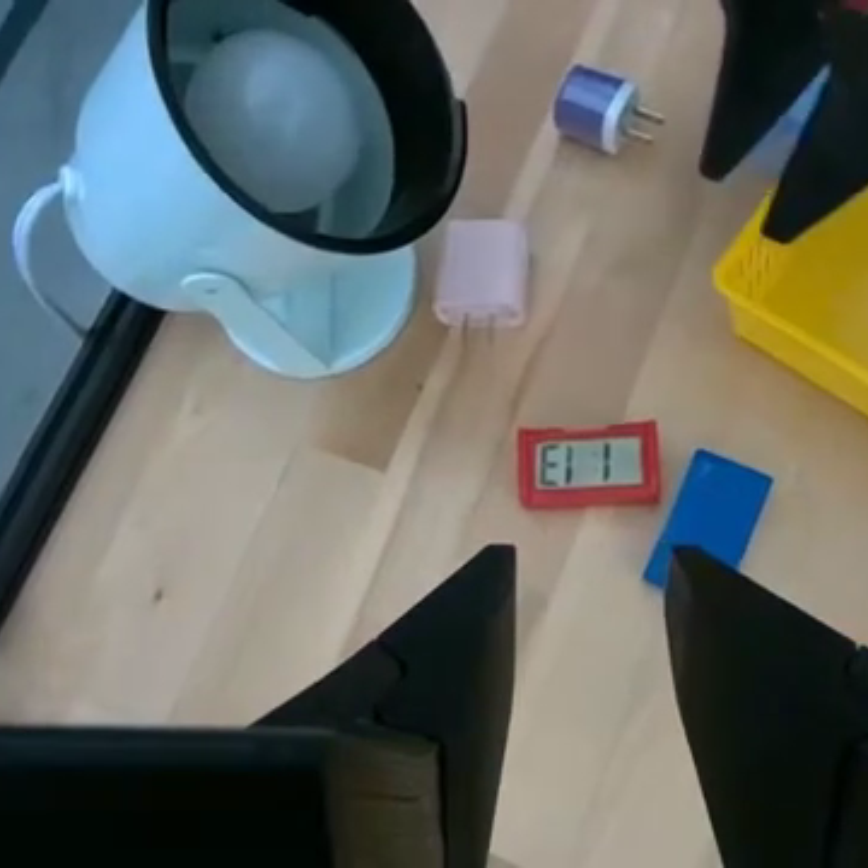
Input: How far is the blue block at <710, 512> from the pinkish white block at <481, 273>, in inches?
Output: 5.9 inches
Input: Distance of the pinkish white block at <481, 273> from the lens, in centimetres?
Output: 36.3 centimetres
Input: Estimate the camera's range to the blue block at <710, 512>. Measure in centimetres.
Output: 33.1 centimetres
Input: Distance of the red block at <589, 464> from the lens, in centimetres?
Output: 34.7 centimetres
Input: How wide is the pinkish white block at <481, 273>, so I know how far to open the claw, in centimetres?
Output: 4.2 centimetres
